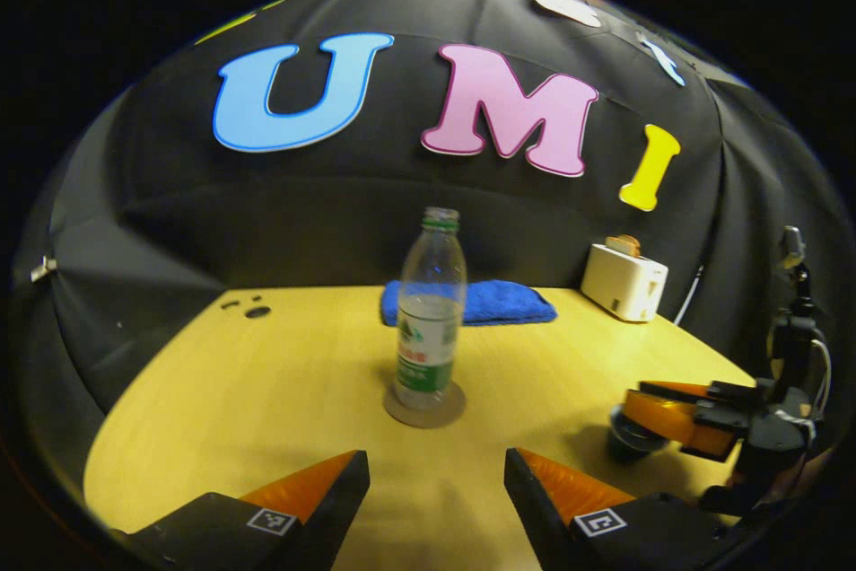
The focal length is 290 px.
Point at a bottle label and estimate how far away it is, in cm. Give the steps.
Pixel: (423, 346)
Opposite edges: (398, 347), (453, 355)
Span in the image = √((453 − 398)² + (355 − 347)²) = 56 px
Actual span ≈ 5.2 cm
Distance = focal length × actual span ÷ span in the image = 290 × 5.2 ÷ 56 = 26.9 cm
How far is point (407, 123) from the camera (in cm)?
38.7
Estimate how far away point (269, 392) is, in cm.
31.0
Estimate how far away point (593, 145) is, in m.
0.473
